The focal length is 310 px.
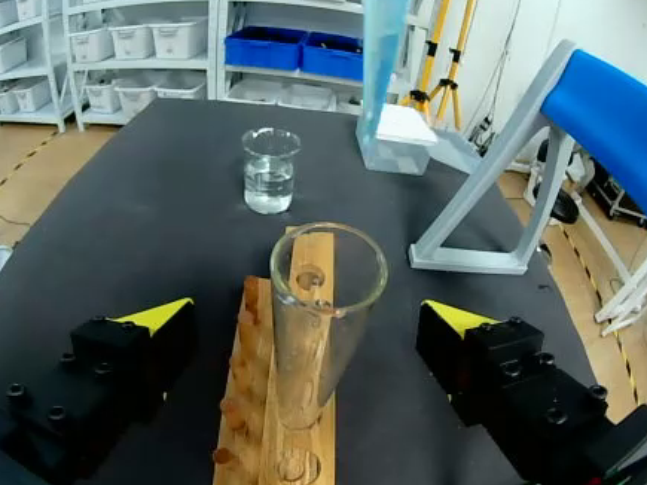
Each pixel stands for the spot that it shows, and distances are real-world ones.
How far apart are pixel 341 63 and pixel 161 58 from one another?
3.596ft

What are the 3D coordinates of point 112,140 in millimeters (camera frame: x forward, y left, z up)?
(429, 363, 162)

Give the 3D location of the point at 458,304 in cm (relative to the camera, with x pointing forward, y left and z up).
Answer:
(31.1, -14.4, -7.0)

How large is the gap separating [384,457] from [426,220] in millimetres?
295

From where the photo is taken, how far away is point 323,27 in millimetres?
1774

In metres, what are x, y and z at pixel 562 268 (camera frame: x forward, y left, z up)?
(1.524, -1.472, -0.226)

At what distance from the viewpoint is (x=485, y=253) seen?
349mm

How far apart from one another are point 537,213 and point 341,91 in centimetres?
197.8

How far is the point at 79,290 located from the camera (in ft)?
0.793

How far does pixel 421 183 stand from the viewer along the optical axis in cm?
46.2

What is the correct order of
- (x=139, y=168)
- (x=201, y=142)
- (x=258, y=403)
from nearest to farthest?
1. (x=258, y=403)
2. (x=139, y=168)
3. (x=201, y=142)

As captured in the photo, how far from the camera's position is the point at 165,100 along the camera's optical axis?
56.3cm

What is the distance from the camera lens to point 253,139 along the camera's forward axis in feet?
1.100

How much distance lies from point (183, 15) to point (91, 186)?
2.031m

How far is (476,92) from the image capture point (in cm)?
203.2

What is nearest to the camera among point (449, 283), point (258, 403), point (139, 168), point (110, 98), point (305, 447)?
point (305, 447)

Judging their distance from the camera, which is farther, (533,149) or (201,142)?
(533,149)

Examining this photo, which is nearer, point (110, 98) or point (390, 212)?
point (390, 212)

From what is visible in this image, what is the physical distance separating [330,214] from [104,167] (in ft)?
1.121

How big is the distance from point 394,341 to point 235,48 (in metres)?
1.662

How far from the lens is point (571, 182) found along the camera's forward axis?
1.647m

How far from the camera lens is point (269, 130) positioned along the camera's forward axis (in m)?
0.342
